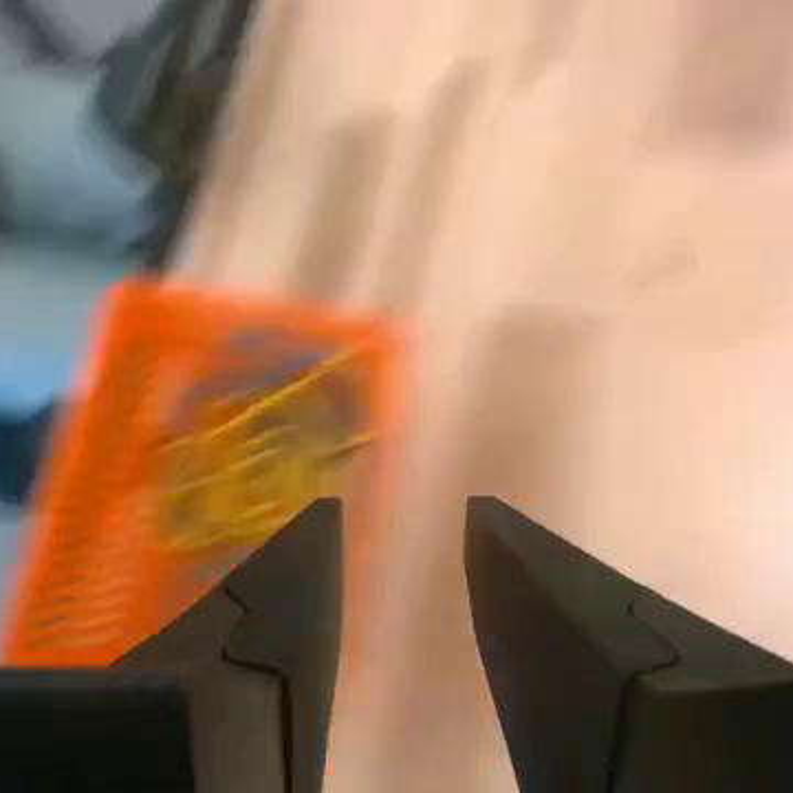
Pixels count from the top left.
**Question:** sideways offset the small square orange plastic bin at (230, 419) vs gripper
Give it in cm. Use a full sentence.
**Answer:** In the left-right direction, the small square orange plastic bin at (230, 419) is displaced from the claw by 5.3 centimetres to the left.

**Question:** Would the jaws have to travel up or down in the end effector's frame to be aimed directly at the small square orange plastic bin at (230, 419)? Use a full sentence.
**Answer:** In the gripper's own frame, pointing straight at the small square orange plastic bin at (230, 419) requires the gripper to move down.

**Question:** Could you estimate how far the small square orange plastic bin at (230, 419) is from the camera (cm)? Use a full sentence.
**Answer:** The distance between the lens and the small square orange plastic bin at (230, 419) is 28.2 centimetres.

